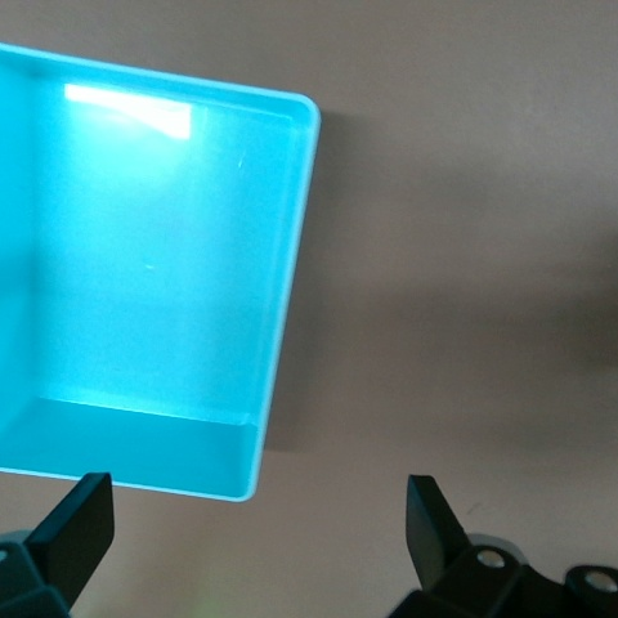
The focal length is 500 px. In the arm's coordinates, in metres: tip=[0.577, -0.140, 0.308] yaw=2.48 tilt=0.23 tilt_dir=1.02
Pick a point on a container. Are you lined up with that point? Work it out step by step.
Container: pixel (121, 258)
Going straight down, the gripper lands at: (270, 278)
Error right in the picture ≈ -0.133 m
Error up in the picture ≈ 0.022 m
Picture right, in the arm's axes = (cos(yaw), sin(yaw)) = (cos(2.48), sin(2.48)) = (-0.789, 0.614)
Picture up, in the arm's axes = (-sin(yaw), cos(yaw)) = (-0.614, -0.789)
Move = error right · picture right + error up · picture up = -0.133 · (-0.789, 0.614) + 0.022 · (-0.614, -0.789) = (0.091, -0.099) m
Target = tip + move = (0.577, -0.140) + (0.091, -0.099) = (0.668, -0.239) m
Distance to move = √(0.091² + (-0.099)²) = 0.134 m
Lined up (within 0.02 m)? 0.134 ≥ 0.02, so no
